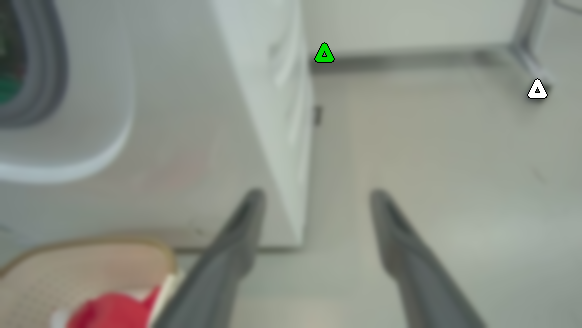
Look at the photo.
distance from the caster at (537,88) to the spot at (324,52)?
Best guess: 53.8 cm.
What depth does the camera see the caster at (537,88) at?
Its depth is about 59.0 cm.
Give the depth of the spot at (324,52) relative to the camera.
Estimated at 77.6 cm.
